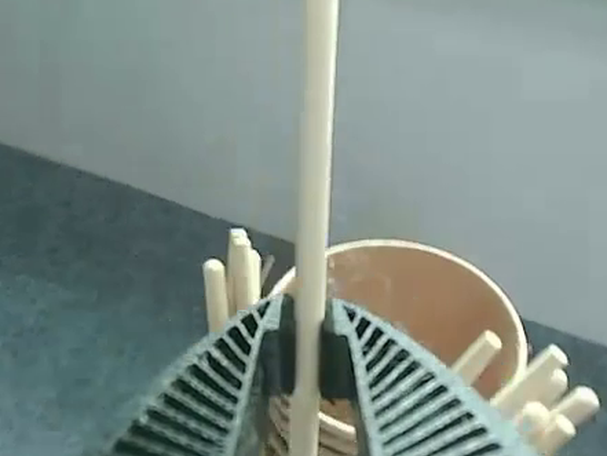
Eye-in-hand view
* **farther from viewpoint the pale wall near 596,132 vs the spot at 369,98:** the spot at 369,98
